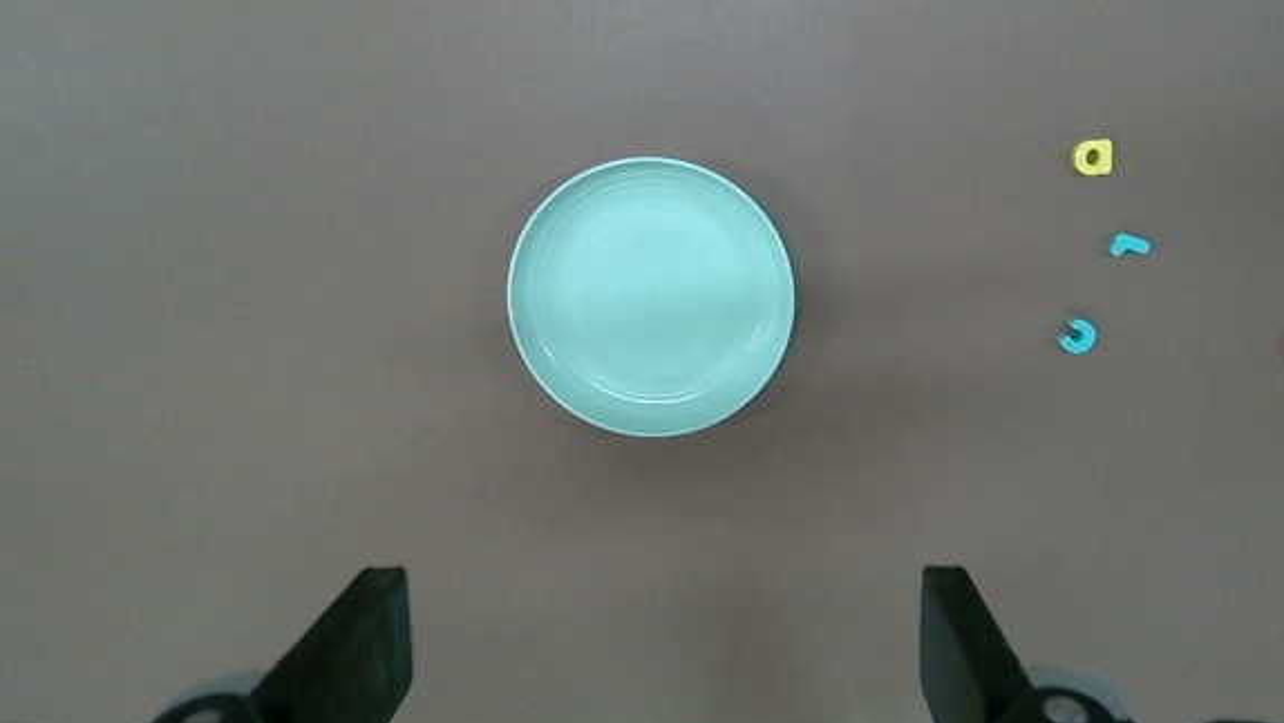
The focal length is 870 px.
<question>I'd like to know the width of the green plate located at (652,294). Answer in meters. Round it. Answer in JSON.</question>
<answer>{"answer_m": 0.20}</answer>
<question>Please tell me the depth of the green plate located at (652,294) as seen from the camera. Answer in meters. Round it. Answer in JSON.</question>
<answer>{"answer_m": 0.62}</answer>
